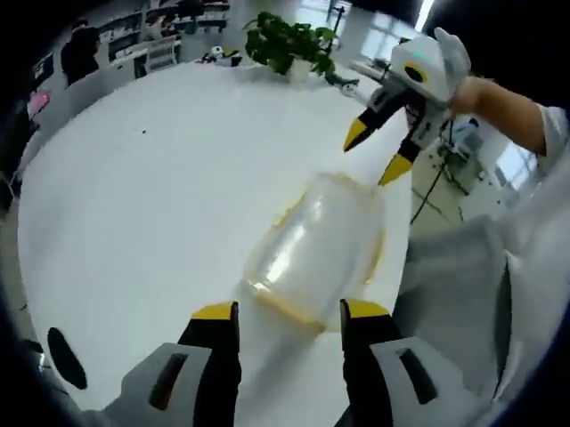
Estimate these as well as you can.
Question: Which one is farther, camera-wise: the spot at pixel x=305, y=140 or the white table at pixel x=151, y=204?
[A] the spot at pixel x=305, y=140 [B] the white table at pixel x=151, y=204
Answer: [A]

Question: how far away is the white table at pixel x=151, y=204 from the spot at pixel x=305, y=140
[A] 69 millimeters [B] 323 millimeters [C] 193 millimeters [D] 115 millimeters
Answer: [B]

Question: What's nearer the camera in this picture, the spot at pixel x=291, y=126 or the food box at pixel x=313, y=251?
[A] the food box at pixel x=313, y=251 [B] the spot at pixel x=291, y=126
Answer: [A]

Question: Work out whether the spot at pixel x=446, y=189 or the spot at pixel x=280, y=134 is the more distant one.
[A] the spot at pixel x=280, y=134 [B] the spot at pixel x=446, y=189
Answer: [B]

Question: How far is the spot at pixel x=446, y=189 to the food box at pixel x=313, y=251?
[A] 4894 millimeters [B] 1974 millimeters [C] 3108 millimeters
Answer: [C]

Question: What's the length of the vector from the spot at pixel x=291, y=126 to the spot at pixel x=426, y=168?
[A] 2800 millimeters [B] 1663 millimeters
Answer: [A]

